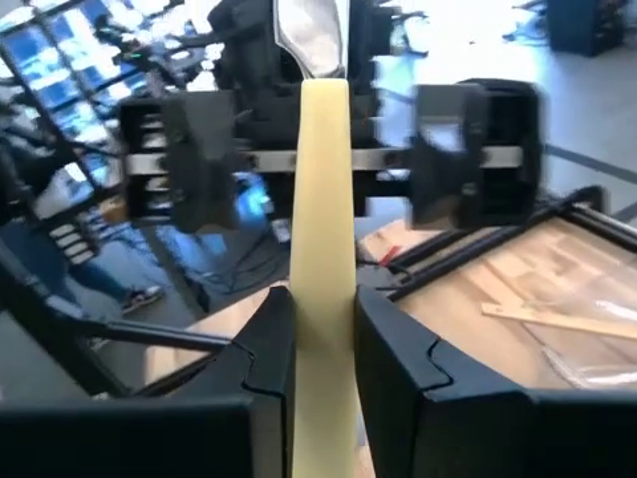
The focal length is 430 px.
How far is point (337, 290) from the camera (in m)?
0.099
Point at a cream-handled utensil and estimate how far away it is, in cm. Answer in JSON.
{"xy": [323, 239], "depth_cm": 10.3}
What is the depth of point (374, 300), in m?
0.096
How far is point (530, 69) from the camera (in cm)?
313.8
